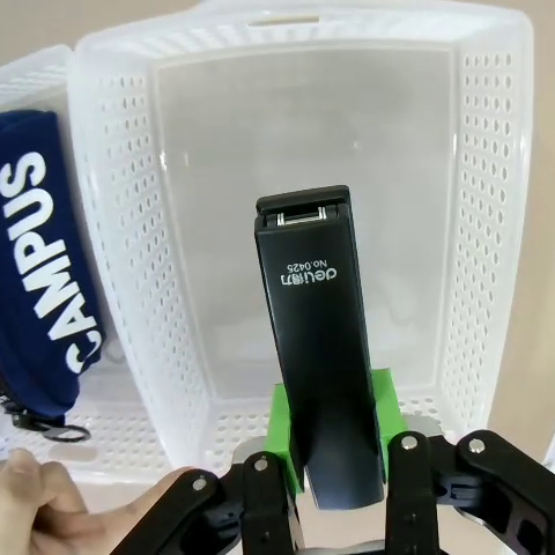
the stapler physical width: 1 inch
distance camera to the stapler: 5 inches
